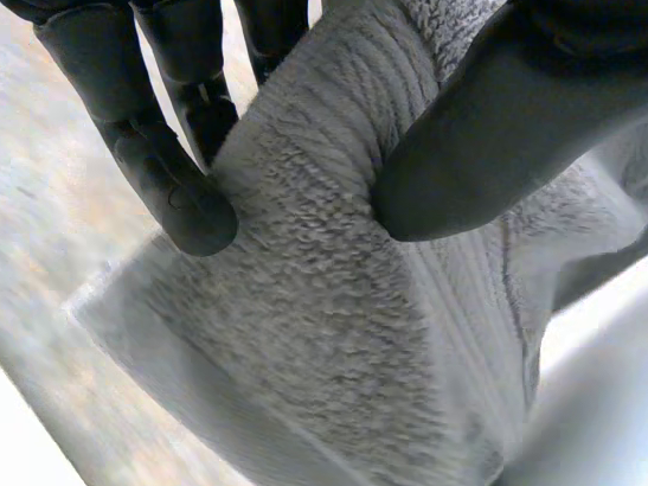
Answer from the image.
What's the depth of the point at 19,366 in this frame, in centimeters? 51.0 centimeters.
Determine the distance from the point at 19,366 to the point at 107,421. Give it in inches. 4.4 inches.
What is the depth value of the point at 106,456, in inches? 20.3 inches.
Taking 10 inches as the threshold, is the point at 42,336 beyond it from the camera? Yep.
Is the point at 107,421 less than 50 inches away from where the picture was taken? Yep.
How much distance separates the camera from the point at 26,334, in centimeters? 51.2 centimeters.
